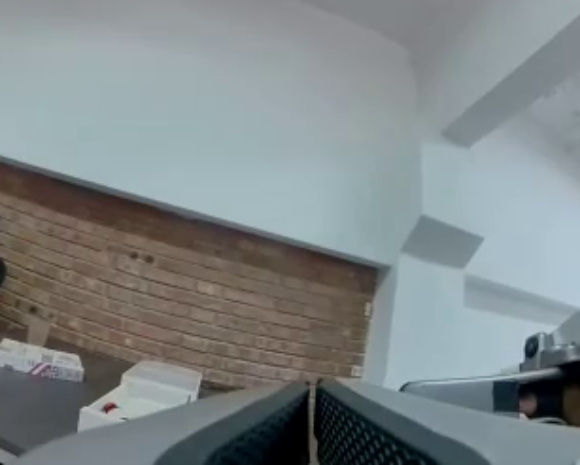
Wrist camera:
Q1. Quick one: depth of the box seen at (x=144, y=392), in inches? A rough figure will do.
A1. That's 26 inches.

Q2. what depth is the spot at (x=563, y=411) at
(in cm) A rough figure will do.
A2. It's 12 centimeters away.

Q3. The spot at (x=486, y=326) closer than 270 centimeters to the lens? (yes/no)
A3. Yes.

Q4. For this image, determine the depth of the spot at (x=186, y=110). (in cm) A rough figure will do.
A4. 130 centimeters from the camera.

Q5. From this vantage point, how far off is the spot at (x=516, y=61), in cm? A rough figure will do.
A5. Somewhere near 88 centimeters.

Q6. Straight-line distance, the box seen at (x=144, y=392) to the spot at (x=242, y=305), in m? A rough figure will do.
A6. Close to 0.62 meters.

